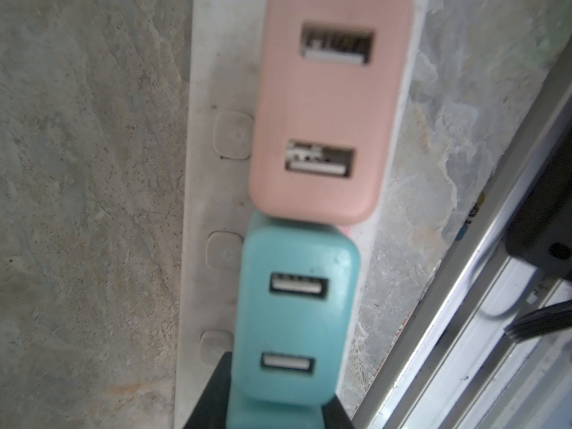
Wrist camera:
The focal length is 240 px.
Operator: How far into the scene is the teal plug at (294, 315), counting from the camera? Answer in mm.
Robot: 52 mm
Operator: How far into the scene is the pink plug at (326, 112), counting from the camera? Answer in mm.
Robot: 45 mm
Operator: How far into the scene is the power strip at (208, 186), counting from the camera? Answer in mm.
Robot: 90 mm
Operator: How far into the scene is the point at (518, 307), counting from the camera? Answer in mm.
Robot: 139 mm
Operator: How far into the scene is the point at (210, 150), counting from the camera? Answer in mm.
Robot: 88 mm
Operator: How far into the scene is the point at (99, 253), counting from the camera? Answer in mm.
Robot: 122 mm
